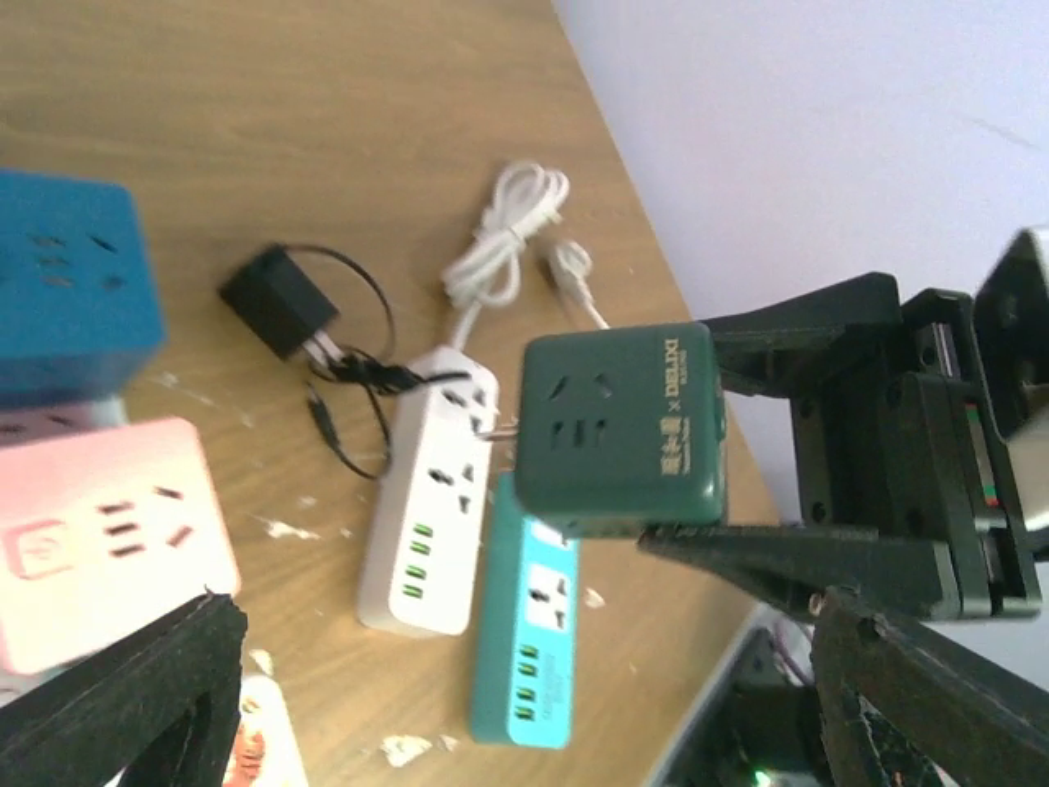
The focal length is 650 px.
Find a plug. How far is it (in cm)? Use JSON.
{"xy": [620, 430], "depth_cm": 18.0}
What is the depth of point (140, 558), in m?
0.183
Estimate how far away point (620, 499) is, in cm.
17.5
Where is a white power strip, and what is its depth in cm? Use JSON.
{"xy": [423, 541], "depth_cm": 32.8}
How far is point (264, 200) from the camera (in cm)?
35.8
